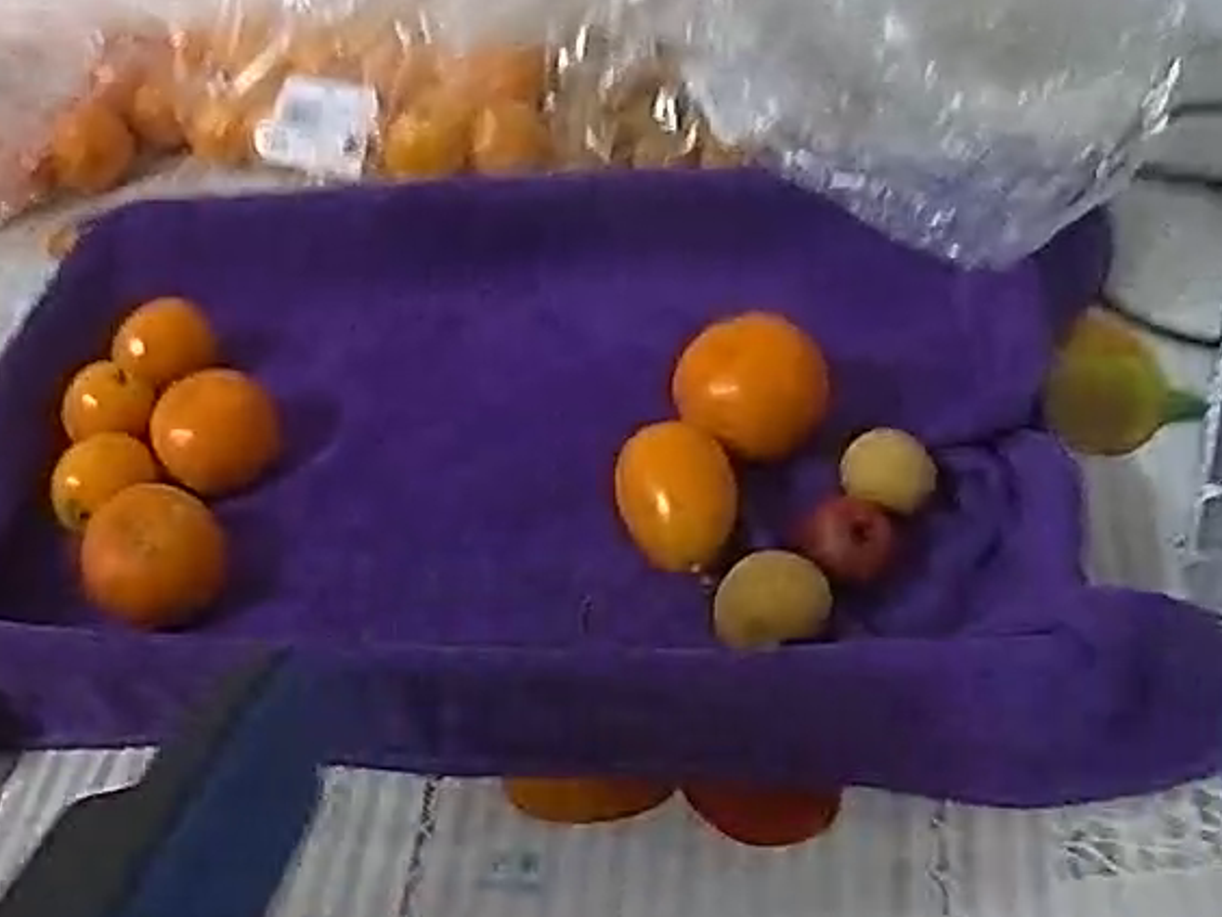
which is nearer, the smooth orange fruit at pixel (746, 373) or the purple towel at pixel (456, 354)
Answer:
the smooth orange fruit
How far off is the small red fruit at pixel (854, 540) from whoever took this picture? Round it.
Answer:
33 cm
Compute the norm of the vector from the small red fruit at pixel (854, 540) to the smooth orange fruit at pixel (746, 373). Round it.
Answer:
6 cm
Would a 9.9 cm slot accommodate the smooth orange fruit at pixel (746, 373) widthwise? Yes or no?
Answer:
yes
